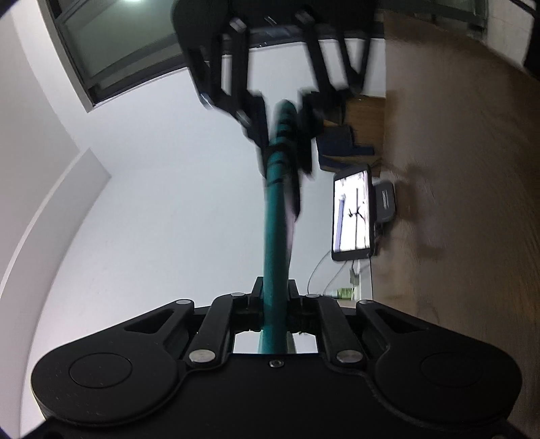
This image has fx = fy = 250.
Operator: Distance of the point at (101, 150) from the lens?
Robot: 1.360 metres
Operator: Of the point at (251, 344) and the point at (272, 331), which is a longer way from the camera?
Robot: The point at (251, 344)
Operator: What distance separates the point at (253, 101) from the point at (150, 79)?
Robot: 1.196 metres
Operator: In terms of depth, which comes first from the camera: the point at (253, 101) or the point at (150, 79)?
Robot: The point at (253, 101)
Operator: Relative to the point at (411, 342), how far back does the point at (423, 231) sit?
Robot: 0.142 metres
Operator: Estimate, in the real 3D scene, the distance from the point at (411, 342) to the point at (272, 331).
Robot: 0.055 metres
